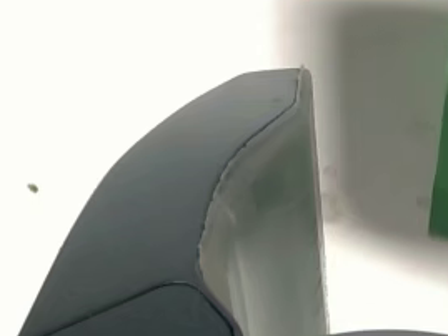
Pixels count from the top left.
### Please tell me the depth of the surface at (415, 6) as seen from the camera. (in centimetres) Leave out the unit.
15.3

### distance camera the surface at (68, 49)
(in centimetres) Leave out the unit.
19.9

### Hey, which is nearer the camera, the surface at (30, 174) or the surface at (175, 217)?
surface at (175, 217)

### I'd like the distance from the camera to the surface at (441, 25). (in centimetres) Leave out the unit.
15.4

